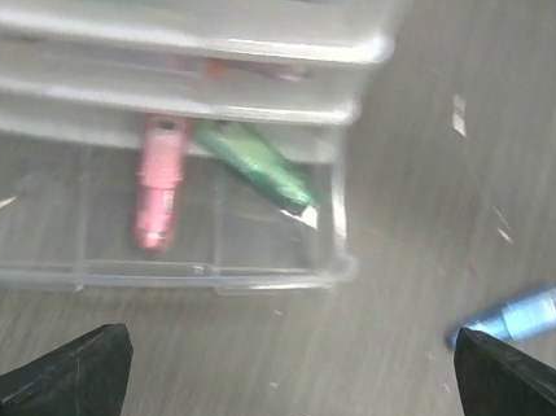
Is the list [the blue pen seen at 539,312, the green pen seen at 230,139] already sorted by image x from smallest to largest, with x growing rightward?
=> no
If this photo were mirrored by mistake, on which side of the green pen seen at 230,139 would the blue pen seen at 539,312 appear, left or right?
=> left
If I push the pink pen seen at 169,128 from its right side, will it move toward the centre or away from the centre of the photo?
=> away from the centre
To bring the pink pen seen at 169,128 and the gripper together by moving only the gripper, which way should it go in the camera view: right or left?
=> left
